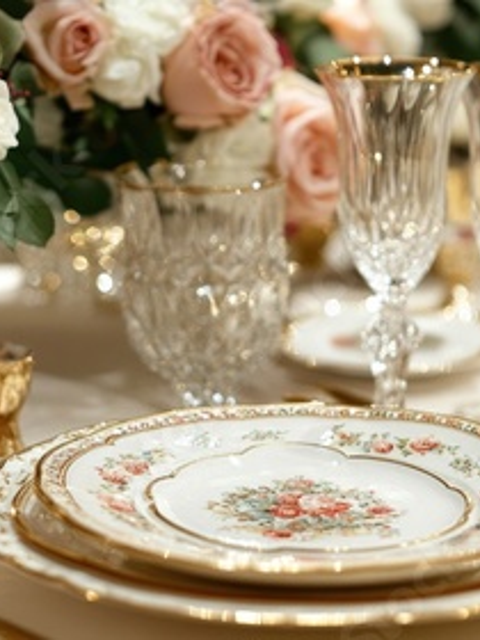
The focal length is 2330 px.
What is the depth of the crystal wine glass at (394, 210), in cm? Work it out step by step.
Endpoints: (432, 58), (375, 404)
True size ≈ 18.2 cm
Size in the image = √((432 − 375)² + (404 − 58)²) = 351 px
Distance = focal length × true size / size in the image = 2330 × 18.2 / 351 = 120.8 cm
